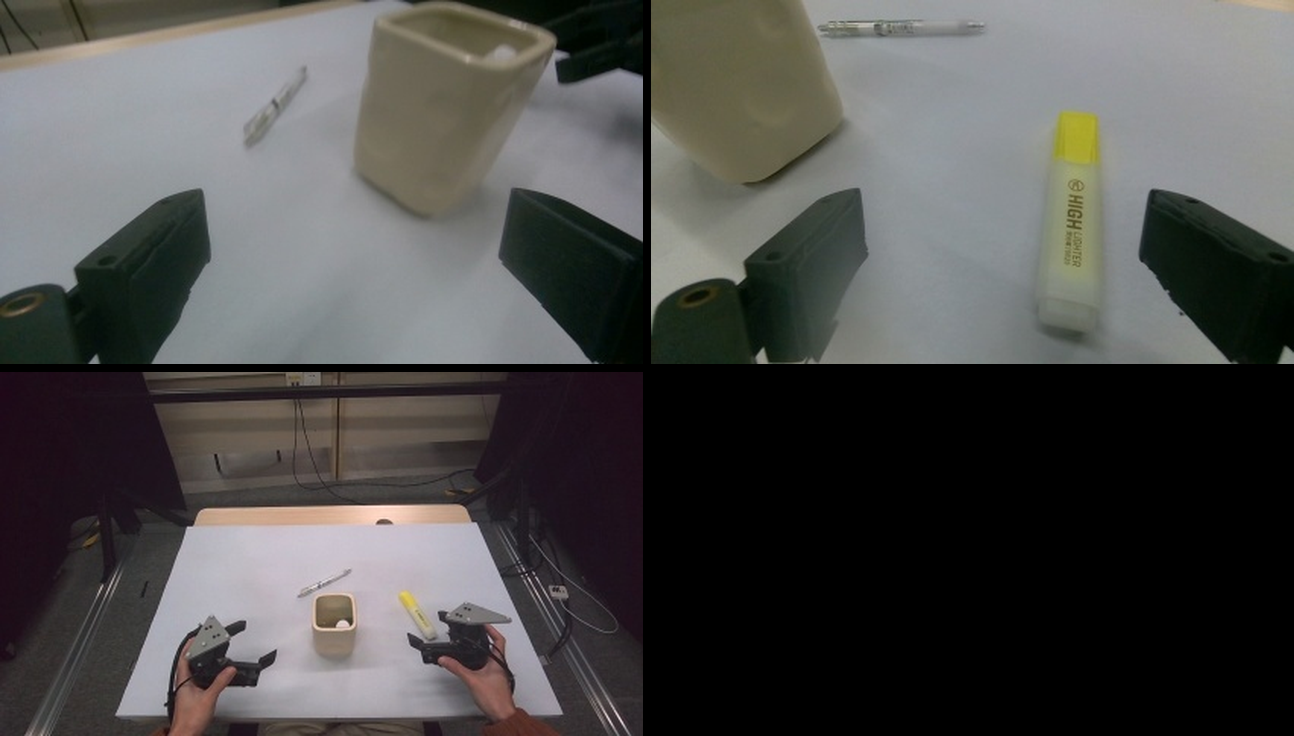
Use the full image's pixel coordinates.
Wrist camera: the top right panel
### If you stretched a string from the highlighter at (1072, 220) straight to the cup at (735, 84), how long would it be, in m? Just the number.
0.159

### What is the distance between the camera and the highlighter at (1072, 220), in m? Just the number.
0.145

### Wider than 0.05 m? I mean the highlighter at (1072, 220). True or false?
false

